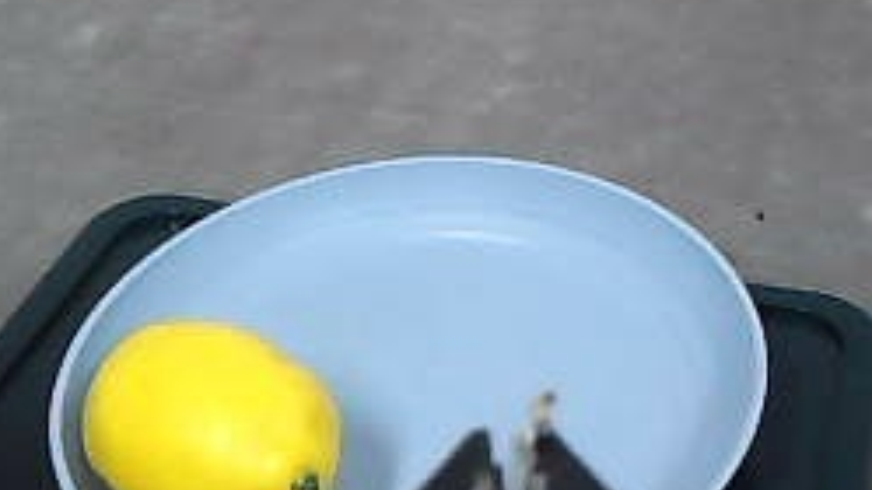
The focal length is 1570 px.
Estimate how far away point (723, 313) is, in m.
0.458
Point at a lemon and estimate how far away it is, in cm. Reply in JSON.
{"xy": [215, 432], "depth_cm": 38.9}
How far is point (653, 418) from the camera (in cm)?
44.9
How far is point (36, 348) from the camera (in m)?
0.491
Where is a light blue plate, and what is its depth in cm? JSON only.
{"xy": [450, 292], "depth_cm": 49.8}
